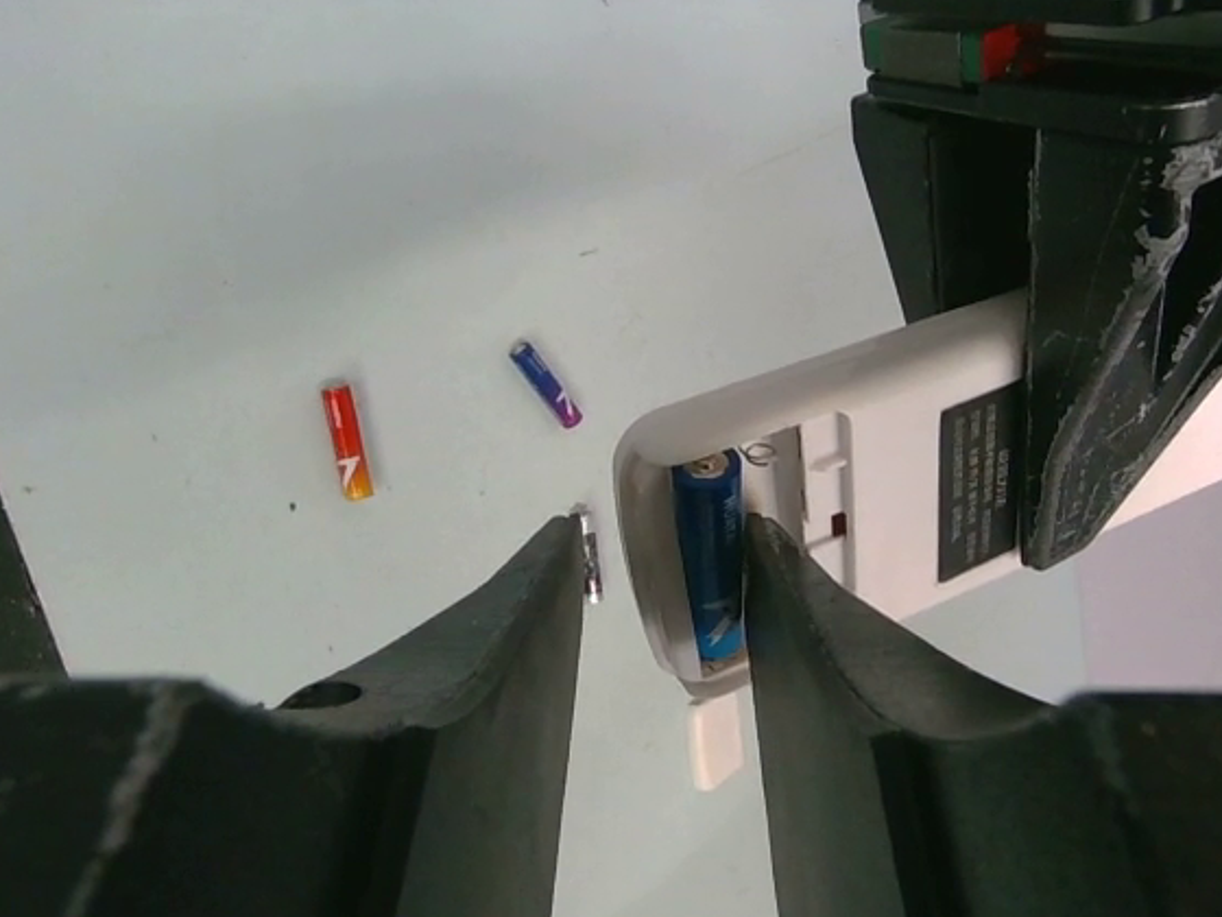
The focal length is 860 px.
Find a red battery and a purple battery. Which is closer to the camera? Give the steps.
Red battery: pixel (343, 426), depth ≈ 31.4 cm
Purple battery: pixel (529, 361), depth ≈ 36.5 cm
Comparison: 31.4 < 36.5
Closer: red battery
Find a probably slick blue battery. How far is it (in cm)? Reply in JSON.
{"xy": [708, 496], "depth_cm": 12.3}
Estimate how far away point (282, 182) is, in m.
0.301
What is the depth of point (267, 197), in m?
0.298
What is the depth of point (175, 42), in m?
0.277
